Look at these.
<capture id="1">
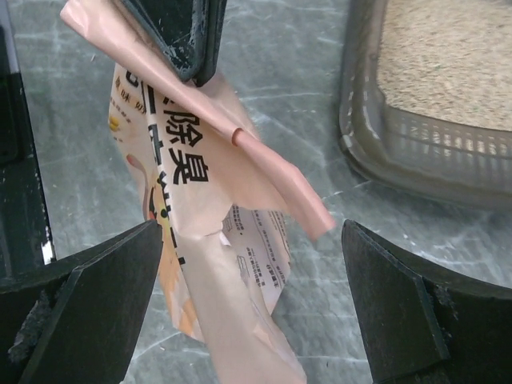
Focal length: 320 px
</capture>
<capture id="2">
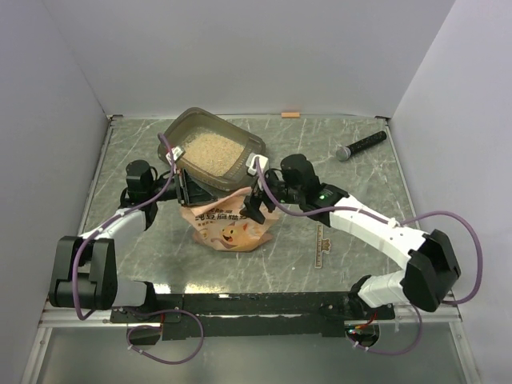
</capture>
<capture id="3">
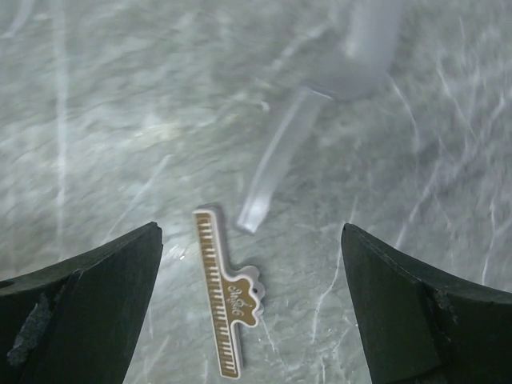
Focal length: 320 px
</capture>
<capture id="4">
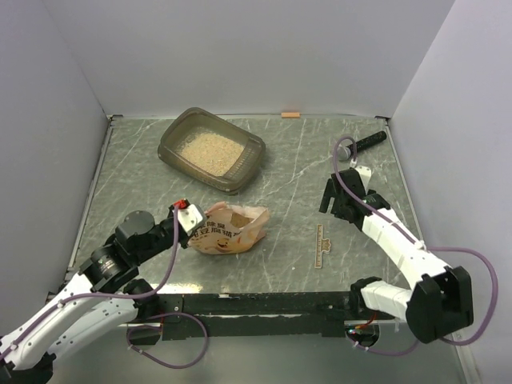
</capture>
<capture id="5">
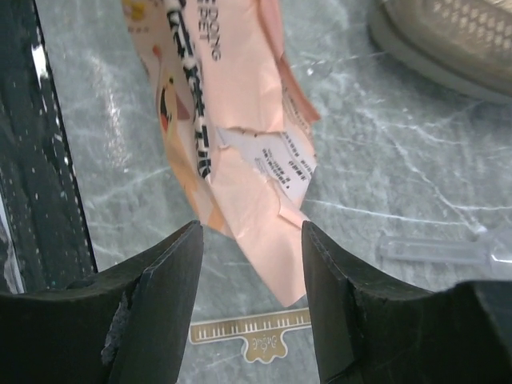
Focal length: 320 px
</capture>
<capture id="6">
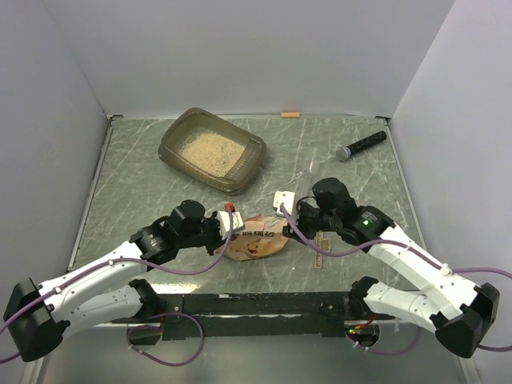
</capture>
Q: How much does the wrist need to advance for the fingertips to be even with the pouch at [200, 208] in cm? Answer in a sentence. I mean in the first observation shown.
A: The pouch at [200, 208] is 2.1 centimeters ahead.
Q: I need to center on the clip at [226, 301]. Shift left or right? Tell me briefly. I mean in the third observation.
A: Confirmed: left.
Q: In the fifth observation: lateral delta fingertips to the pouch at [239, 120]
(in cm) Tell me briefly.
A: 1.1 centimeters left or so.
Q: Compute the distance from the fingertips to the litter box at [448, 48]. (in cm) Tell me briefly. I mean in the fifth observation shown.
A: Approximately 27.9 centimeters.
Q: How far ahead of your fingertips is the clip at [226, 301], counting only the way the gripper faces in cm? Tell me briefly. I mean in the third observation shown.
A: Something like 1.2 centimeters.
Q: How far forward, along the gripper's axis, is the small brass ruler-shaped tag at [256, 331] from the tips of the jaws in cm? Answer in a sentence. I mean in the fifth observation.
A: The small brass ruler-shaped tag at [256, 331] is 1.6 centimeters ahead.
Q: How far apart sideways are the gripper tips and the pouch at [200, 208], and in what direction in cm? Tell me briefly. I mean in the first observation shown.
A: About 2.8 centimeters left.
